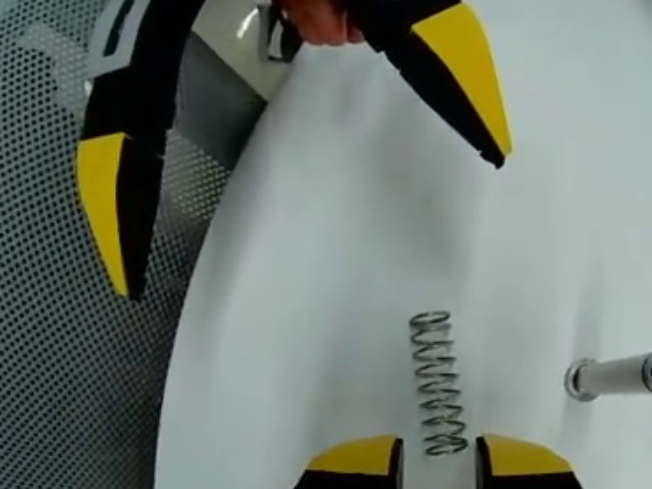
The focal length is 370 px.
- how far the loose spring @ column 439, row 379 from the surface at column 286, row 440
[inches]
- 2.6 inches
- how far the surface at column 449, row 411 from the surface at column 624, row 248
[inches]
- 4.0 inches
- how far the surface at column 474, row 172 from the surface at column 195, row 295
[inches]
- 5.5 inches
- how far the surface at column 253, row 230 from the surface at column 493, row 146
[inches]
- 4.6 inches
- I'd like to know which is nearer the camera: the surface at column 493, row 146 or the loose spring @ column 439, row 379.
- the surface at column 493, row 146
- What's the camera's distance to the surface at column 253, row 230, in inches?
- 6.8 inches
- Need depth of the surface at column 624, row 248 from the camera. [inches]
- 4.7 inches
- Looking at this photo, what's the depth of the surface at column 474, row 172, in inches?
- 6.0 inches
